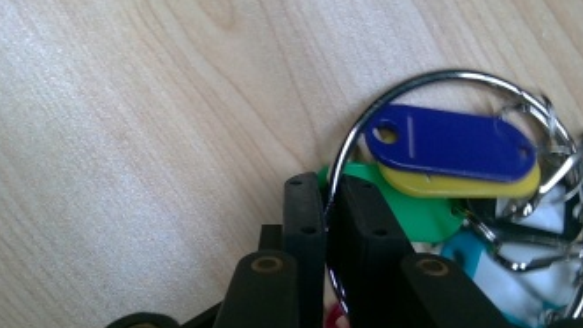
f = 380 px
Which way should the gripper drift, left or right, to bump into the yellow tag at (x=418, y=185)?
right
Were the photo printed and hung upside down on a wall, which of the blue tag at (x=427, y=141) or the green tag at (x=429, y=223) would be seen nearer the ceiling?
the green tag
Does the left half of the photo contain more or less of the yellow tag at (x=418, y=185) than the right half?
less
